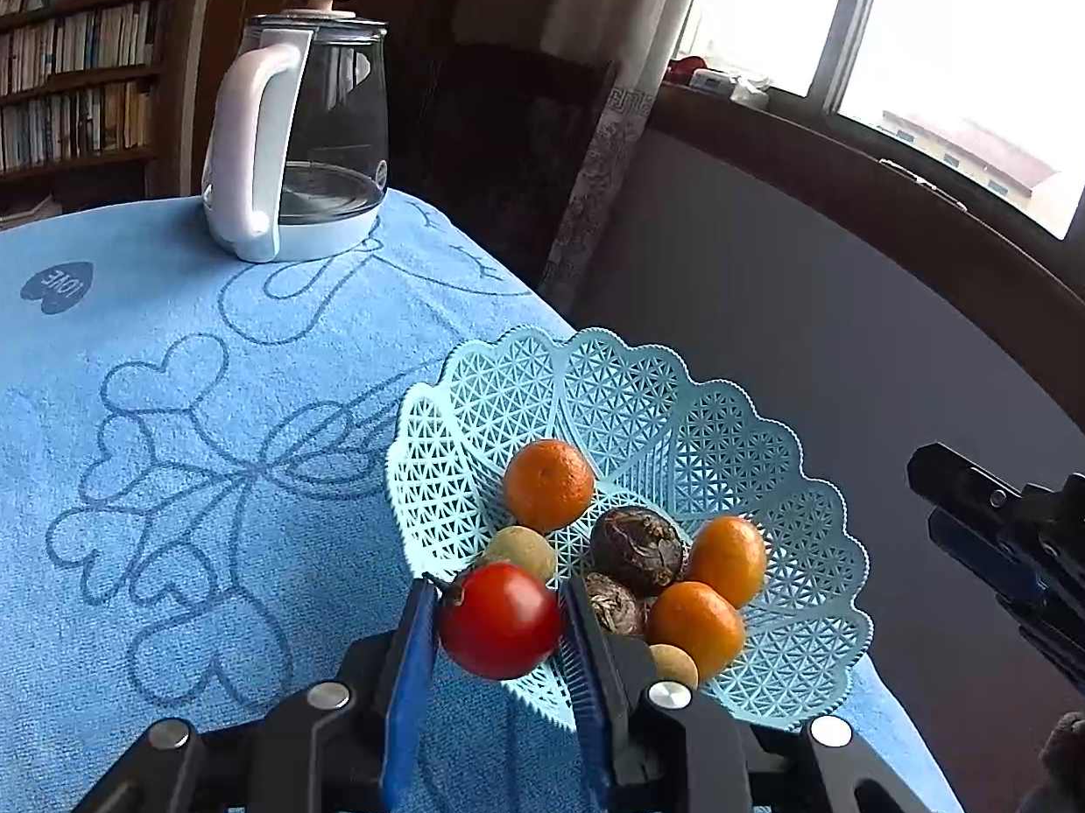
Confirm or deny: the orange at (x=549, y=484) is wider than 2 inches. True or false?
False.
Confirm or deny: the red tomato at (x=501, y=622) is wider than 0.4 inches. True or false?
True.
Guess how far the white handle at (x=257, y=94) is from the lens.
9.2 inches.
